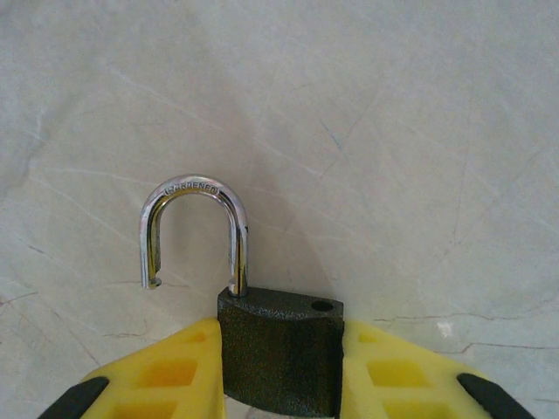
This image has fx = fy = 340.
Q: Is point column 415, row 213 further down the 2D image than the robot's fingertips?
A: nope
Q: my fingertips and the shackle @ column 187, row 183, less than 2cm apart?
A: nope
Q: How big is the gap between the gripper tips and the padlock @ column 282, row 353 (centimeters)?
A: 1.2
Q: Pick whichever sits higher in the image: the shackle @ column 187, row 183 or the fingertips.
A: the shackle @ column 187, row 183
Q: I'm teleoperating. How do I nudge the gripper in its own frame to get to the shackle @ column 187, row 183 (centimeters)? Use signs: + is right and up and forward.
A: -2.3, 4.1, 1.0
